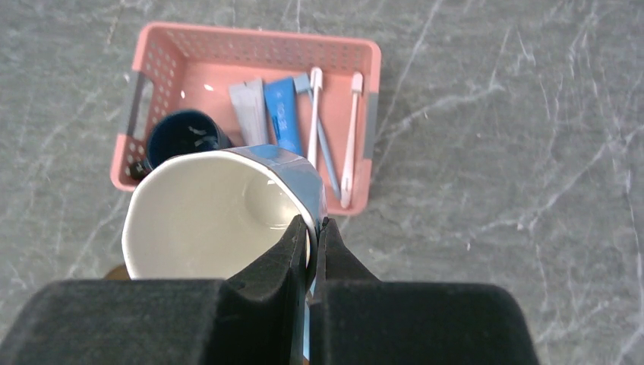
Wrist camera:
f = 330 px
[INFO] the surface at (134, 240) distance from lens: 13.9 cm
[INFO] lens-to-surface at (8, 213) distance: 46.0 cm
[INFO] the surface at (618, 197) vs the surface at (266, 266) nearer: the surface at (266, 266)
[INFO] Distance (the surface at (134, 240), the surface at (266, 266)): 8.4 cm
